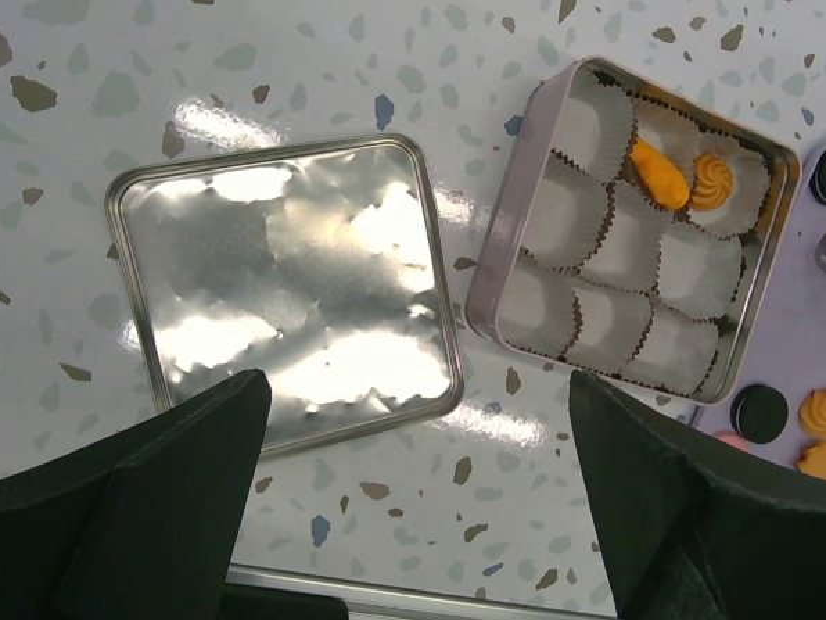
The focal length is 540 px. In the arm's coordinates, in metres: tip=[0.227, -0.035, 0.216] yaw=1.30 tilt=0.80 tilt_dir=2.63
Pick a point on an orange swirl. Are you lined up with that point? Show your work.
Orange swirl: at (713, 189)
Where the gripper would land if lowered vertically: (353, 308)
Gap right in the picture ≈ 0.252 m
Gap up in the picture ≈ 0.081 m
Picture right, in the arm's axes = (cos(yaw), sin(yaw)) = (cos(1.30), sin(1.30)) = (0.267, 0.964)
Picture up, in the arm's axes = (-sin(yaw), cos(yaw)) = (-0.964, 0.267)
Move = gap right · picture right + gap up · picture up = 0.252 · (0.267, 0.964) + 0.081 · (-0.964, 0.267) = (-0.011, 0.265) m
Goal = tip + move = (0.227, -0.035) + (-0.011, 0.265) = (0.216, 0.230) m
Length of the move = √((-0.011)² + 0.265²) = 0.265 m
Lined up (within 0.02 m)? 0.265 ≥ 0.02, so no
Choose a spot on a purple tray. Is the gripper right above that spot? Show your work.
Purple tray: at (812, 329)
Where the gripper would land if lowered vertically: (353, 308)
Gap right in the picture ≈ 0.373 m
Gap up in the picture ≈ -0.026 m
Picture right, in the arm's axes = (cos(yaw), sin(yaw)) = (cos(1.30), sin(1.30)) = (0.267, 0.964)
Picture up, in the arm's axes = (-sin(yaw), cos(yaw)) = (-0.964, 0.267)
Move = gap right · picture right + gap up · picture up = 0.373 · (0.267, 0.964) + (-0.026) · (-0.964, 0.267) = (0.125, 0.353) m
Goal = tip + move = (0.227, -0.035) + (0.125, 0.353) = (0.352, 0.318) m
Length of the move = √(0.125² + 0.353²) = 0.374 m
Lined up (within 0.02 m)? 0.374 ≥ 0.02, so no
